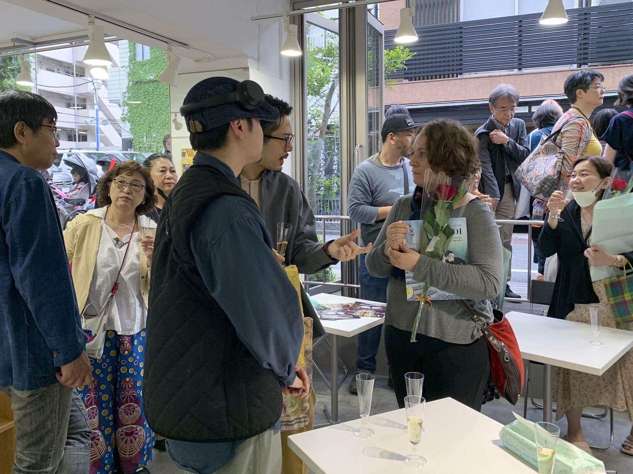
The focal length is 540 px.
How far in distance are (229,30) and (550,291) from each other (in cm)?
338

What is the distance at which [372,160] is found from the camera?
3.95 metres

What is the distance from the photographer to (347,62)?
545 cm

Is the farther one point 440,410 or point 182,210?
point 440,410

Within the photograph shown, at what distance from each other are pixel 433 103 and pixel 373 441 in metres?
11.5

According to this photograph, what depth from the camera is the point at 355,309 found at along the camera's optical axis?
331cm

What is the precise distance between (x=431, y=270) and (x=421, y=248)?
5.4 inches

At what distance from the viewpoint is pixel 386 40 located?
26.7 feet

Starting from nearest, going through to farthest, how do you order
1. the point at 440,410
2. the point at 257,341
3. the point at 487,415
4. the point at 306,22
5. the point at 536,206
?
1. the point at 257,341
2. the point at 440,410
3. the point at 487,415
4. the point at 536,206
5. the point at 306,22

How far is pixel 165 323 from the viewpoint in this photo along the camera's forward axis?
131 centimetres

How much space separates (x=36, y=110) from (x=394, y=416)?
1622mm

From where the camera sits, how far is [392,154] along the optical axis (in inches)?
151

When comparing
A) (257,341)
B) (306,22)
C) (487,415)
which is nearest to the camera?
(257,341)

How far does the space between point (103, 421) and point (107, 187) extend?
1.26 meters

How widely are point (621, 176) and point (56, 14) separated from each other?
3747 millimetres

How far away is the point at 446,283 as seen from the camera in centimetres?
191

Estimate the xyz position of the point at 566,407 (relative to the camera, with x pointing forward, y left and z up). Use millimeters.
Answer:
(3192, -1458, -998)

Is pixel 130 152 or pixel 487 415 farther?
pixel 130 152

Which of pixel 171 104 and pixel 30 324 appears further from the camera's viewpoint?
pixel 171 104

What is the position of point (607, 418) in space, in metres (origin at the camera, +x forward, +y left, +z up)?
(3.69, -1.96, -1.22)

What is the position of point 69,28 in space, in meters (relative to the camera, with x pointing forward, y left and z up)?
(5.54, 2.55, 2.16)

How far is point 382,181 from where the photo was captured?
384cm

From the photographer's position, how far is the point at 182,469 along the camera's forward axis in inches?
55.5
